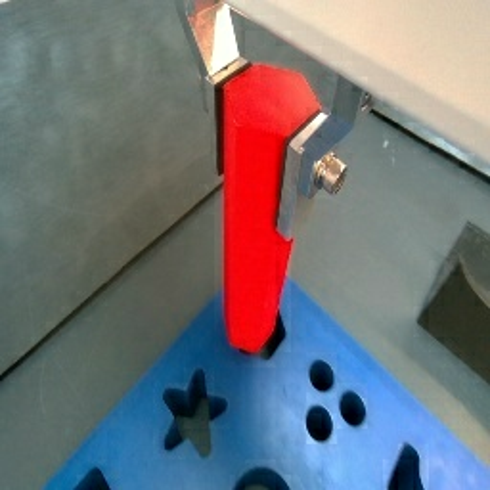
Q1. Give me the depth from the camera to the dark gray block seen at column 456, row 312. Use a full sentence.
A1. The depth of the dark gray block seen at column 456, row 312 is 266 mm.

